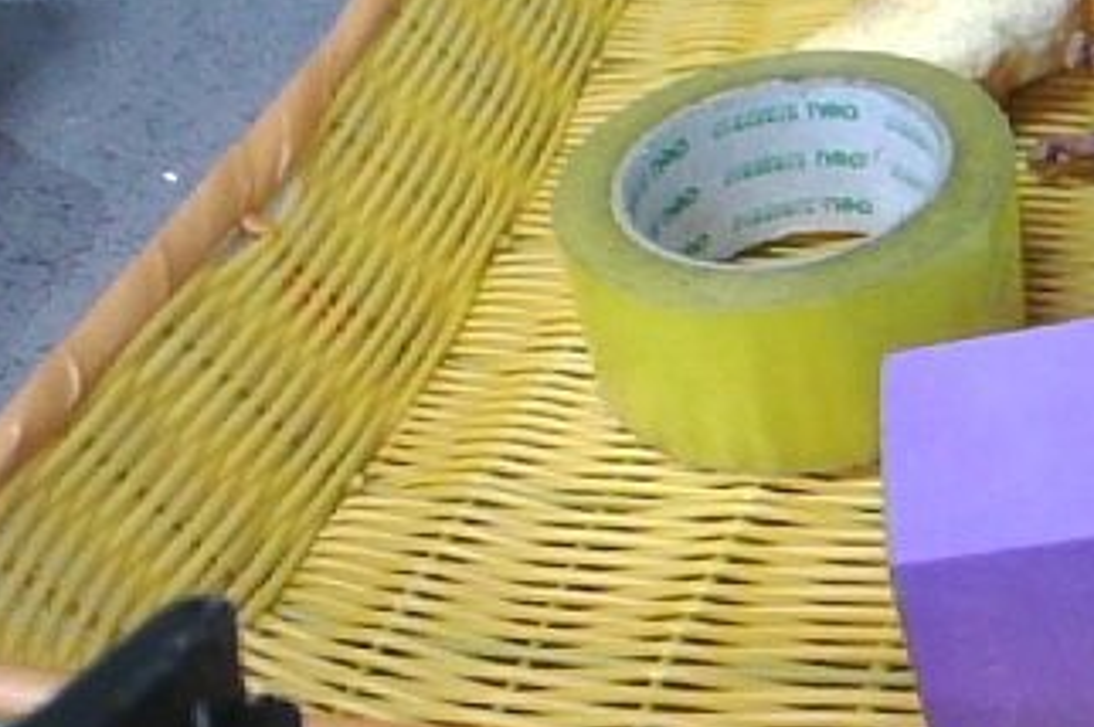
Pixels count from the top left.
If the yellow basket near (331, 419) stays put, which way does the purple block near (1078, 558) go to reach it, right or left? Left.
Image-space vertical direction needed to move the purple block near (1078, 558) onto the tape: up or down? Up.
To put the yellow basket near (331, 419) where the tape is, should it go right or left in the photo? Right.
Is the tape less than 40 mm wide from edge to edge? No.
